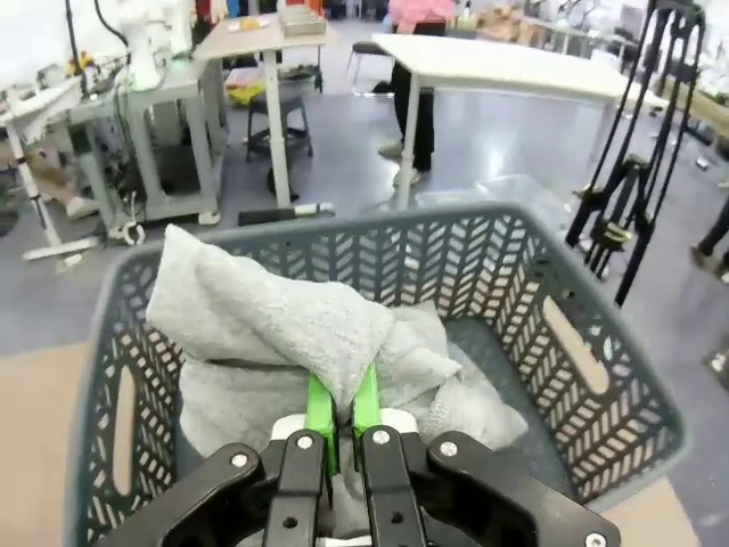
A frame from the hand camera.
farthest of pixel column 508, row 128 and the light grey T-shirt at column 273, row 331:
Pixel column 508, row 128.
pixel column 97, row 180/pixel column 33, row 445 farther from lens:
Pixel column 97, row 180.
pixel column 49, row 211 distance to camera:
2016 millimeters.
pixel column 514, row 288 range from camera:
321 millimeters.
sensor-to-pixel column 197, row 529 distance:
78 millimeters.
pixel column 73, row 451 z distance from camera:
150 millimeters.
